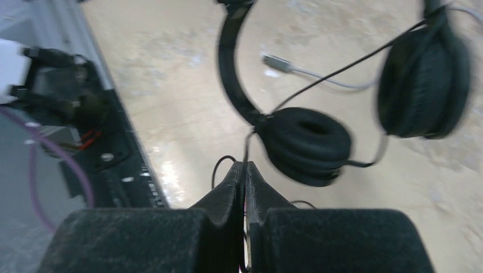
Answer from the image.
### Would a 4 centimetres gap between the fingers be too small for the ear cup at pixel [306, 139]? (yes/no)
yes

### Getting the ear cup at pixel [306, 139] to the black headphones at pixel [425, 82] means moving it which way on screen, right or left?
right

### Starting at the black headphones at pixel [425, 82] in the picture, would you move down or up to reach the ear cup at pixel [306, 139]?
down

